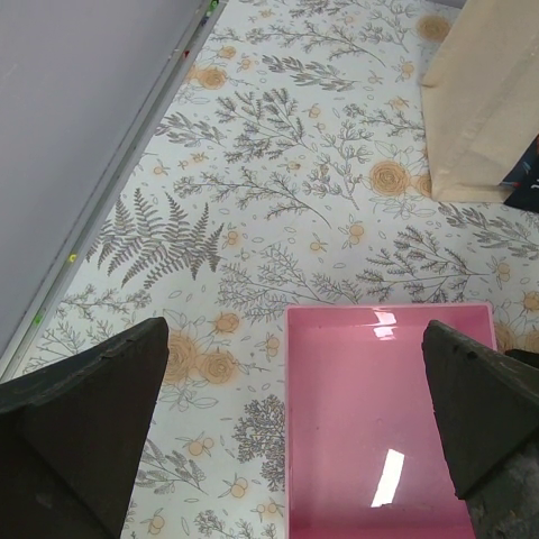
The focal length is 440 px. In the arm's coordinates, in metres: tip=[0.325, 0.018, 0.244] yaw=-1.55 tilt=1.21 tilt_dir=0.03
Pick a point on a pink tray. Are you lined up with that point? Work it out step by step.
Pink tray: at (367, 472)
Where the gripper would land, going straight down: (297, 390)
Offset right in the picture ≈ 0.056 m
Offset up in the picture ≈ -0.063 m
Picture right, in the arm's axes = (cos(yaw), sin(yaw)) = (cos(-1.55), sin(-1.55)) = (0.021, -1.000)
Picture up, in the arm's axes = (-sin(yaw), cos(yaw)) = (1.000, 0.021)
Move = offset right * picture right + offset up * picture up = 0.056 * (0.021, -1.000) + (-0.063) * (1.000, 0.021) = (-0.062, -0.057) m
Goal = tip + move = (0.325, 0.018) + (-0.062, -0.057) = (0.263, -0.039) m
Length of the move = sqrt((-0.062)^2 + (-0.057)^2) = 0.084 m
Lined up (within 0.02 m)? 0.084 >= 0.02, so no
